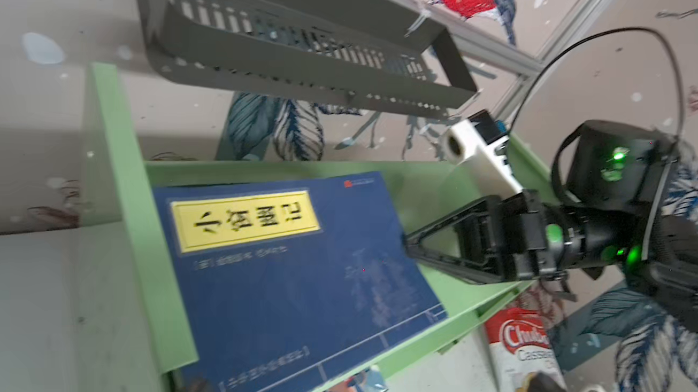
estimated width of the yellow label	2.9 centimetres
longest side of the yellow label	9.1 centimetres
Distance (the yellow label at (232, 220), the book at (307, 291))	6.2 centimetres
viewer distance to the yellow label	22.4 centimetres
